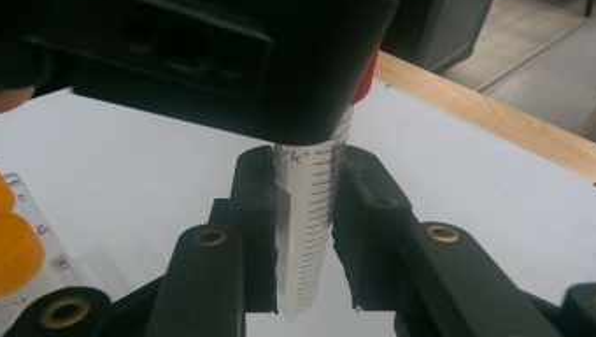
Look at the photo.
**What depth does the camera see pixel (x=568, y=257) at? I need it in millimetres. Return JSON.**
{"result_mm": 259}

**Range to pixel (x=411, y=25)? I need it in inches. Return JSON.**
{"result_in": 54.6}

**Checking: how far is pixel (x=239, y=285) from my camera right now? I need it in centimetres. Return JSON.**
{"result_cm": 5.9}

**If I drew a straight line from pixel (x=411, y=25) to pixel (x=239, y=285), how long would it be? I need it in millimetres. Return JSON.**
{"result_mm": 1483}

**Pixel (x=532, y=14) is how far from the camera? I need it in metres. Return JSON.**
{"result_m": 2.772}

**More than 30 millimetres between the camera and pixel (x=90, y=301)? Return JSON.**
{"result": true}

